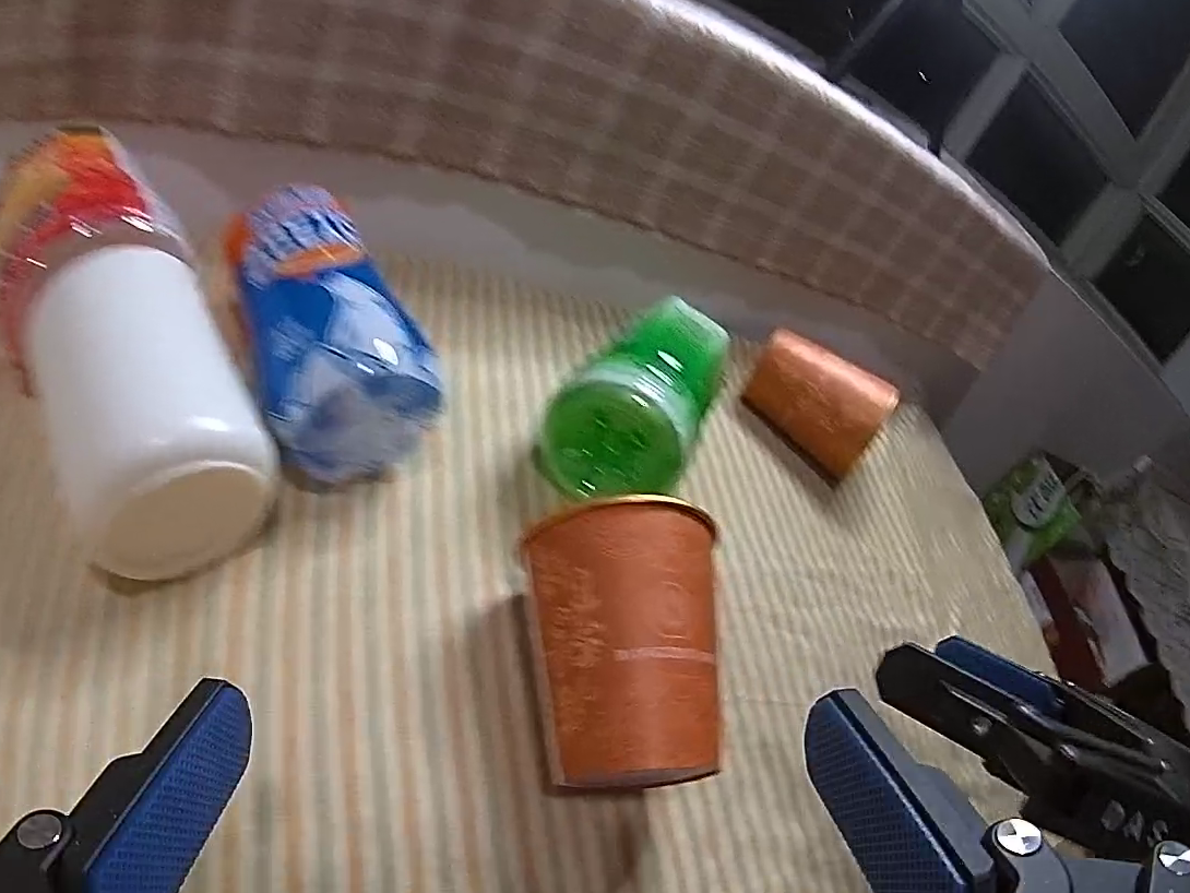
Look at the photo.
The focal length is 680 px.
1. Can I get the width of the orange patterned cup @ 618,571?
The orange patterned cup @ 618,571 is approximately 57 mm in width.
2. How long is the orange patterned cup @ 618,571 in actual size?
Lengthwise, the orange patterned cup @ 618,571 comes in at around 89 mm.
3. I need to know which is nearer the camera, the orange patterned cup @ 618,571 or the white bottle @ 164,453.
Depth-wise, of the orange patterned cup @ 618,571 and the white bottle @ 164,453, the nearer is the white bottle.
4. Give me the range from the camera to the green bottle @ 618,433.
Seen from the camera, the green bottle @ 618,433 lies at a depth of 274 mm.
